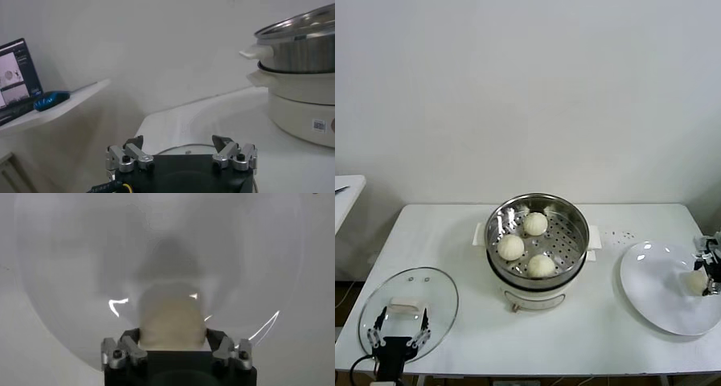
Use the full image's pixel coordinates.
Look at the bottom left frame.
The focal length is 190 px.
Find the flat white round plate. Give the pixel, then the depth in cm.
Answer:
[64,267], 22.3 cm

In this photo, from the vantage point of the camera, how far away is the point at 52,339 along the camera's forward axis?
0.237 m

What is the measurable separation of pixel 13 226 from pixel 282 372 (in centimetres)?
39.9

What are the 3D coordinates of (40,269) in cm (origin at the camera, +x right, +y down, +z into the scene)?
(-14.8, -2.3, 21.8)

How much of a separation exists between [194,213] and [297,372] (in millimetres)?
269

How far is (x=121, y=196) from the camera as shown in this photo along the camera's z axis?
217 mm

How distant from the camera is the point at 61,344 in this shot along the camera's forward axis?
23.9 centimetres

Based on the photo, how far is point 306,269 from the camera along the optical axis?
25.6 cm

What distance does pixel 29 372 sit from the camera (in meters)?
0.240

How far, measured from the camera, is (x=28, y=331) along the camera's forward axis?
0.763 ft

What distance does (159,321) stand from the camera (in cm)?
22.2

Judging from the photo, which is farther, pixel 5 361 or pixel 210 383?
pixel 5 361

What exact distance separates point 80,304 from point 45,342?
6.7 centimetres

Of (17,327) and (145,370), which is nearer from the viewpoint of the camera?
(145,370)

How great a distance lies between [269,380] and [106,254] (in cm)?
28.5

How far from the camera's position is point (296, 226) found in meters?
0.243

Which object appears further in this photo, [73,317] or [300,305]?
[300,305]

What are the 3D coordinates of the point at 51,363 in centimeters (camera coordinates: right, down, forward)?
(-14.9, 9.5, 24.1)
